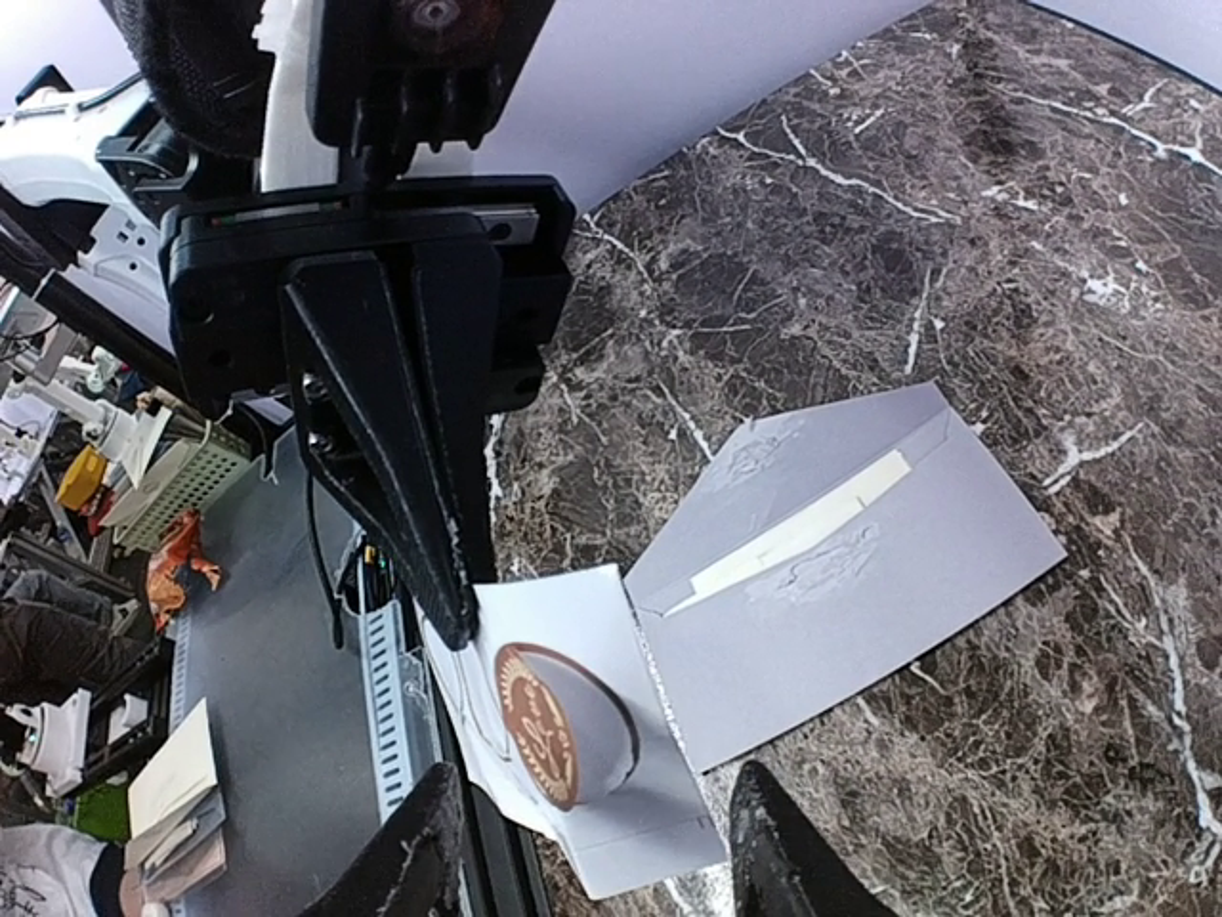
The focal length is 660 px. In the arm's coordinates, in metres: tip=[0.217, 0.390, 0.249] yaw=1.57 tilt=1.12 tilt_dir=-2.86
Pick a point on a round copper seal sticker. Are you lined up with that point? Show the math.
Round copper seal sticker: at (537, 721)
Spot straight below the gripper: (622, 796)
Error right in the picture ≈ -0.009 m
Error up in the picture ≈ 0.012 m
Picture right, in the arm's axes = (cos(yaw), sin(yaw)) = (cos(1.57), sin(1.57)) = (0.001, 1.000)
Picture up, in the arm's axes = (-sin(yaw), cos(yaw)) = (-1.000, 0.001)
Move = error right × picture right + error up × picture up = -0.009 × (0.001, 1.000) + 0.012 × (-1.000, 0.001) = (-0.012, -0.009) m
Goal = tip + move = (0.217, 0.390) + (-0.012, -0.009) = (0.205, 0.381) m
Length of the move = √((-0.012)² + (-0.009)²) = 0.015 m
Lined up (within 0.02 m)? 0.015 < 0.02, so yes
